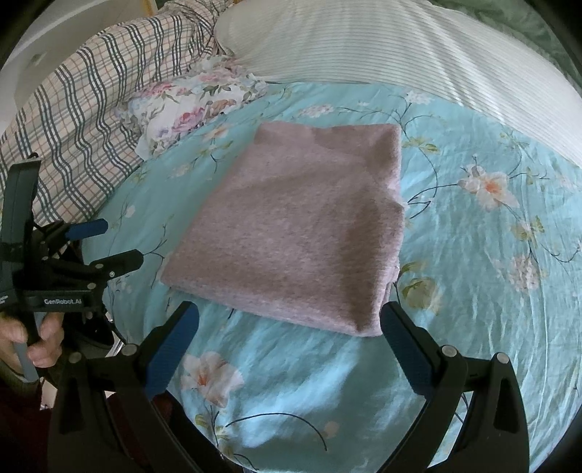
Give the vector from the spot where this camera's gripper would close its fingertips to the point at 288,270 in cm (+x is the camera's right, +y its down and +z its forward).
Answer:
(-0.2, -1.0, 6.0)

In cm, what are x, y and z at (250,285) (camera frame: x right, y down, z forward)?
(-3.3, 3.9, 18.3)

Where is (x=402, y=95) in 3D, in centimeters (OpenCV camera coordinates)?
(25.9, -33.1, 38.8)

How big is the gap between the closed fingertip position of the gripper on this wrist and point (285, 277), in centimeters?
5.7

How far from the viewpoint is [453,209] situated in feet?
0.753

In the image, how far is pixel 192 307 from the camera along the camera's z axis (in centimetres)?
10.4

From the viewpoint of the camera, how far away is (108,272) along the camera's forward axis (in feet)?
0.437

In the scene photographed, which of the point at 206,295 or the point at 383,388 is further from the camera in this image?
the point at 206,295

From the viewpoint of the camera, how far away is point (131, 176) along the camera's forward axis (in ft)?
1.528

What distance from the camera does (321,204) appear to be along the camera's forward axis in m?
0.208

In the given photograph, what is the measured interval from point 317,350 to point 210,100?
66.8cm

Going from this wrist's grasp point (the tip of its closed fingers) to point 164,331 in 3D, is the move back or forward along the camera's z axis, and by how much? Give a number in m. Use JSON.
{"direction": "back", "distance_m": 0.050}

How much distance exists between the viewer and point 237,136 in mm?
444

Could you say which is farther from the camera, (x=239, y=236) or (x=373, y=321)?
(x=239, y=236)

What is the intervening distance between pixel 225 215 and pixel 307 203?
8.7cm

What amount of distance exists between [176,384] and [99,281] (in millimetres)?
124

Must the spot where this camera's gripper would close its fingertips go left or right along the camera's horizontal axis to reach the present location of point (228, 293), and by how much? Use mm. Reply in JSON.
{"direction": "left", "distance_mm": 53}

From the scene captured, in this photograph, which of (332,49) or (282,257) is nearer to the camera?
(282,257)

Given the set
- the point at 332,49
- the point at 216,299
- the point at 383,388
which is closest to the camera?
the point at 383,388

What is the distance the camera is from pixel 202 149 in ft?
1.475

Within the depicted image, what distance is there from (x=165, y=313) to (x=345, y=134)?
332mm

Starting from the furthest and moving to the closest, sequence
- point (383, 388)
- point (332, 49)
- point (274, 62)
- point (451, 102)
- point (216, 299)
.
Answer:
point (274, 62)
point (332, 49)
point (451, 102)
point (216, 299)
point (383, 388)

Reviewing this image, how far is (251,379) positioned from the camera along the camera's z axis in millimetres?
159

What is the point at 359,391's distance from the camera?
13.9cm

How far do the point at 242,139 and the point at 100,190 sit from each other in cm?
37.4

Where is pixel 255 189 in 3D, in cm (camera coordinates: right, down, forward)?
(-3.9, -5.8, 24.9)

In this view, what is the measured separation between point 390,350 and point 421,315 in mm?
41
